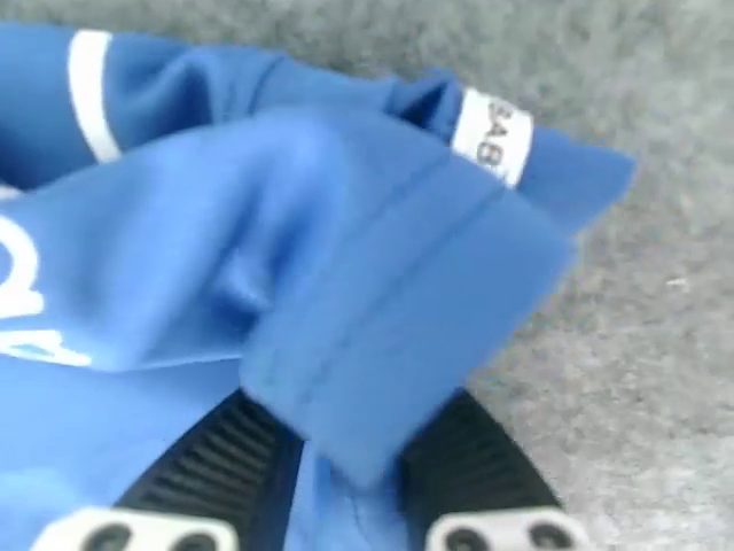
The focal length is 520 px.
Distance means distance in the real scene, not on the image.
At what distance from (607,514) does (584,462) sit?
29 mm

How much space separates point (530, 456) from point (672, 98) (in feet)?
0.327

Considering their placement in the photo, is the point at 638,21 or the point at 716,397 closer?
the point at 638,21

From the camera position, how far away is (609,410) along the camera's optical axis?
132 millimetres

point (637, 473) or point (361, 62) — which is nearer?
point (361, 62)

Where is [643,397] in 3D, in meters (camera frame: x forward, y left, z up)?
(0.129, -0.066, -0.030)

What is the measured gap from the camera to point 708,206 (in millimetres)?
97

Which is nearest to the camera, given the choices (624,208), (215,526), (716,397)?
(215,526)

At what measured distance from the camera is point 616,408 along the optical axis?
5.18 inches

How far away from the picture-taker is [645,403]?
130mm

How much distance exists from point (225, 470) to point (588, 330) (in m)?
0.082

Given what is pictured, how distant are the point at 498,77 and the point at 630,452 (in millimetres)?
109

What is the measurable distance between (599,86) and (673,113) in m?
0.014

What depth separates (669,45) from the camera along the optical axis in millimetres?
82

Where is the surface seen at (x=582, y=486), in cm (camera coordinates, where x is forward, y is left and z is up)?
(15.2, -6.0, -6.1)

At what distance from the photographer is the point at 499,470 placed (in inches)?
3.52

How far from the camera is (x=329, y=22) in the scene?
0.084m

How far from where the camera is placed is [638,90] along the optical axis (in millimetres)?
86

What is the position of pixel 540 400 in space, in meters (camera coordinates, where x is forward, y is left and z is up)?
(0.132, -0.041, -0.031)

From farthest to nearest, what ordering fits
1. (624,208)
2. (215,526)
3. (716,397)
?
(716,397) > (624,208) > (215,526)

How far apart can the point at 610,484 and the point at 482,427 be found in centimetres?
7.5

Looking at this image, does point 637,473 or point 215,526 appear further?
point 637,473

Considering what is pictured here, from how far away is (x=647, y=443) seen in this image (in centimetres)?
13.9
